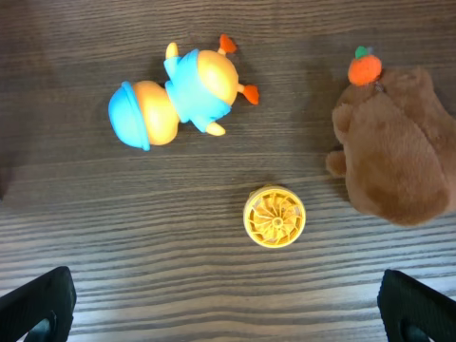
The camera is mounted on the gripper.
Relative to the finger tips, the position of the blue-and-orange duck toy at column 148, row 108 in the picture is higher.
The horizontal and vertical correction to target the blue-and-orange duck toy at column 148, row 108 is 5.9 centimeters to the left and 1.8 centimeters up.
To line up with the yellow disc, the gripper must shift right.
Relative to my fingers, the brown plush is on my right.
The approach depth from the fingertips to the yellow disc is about 14.3 centimeters.
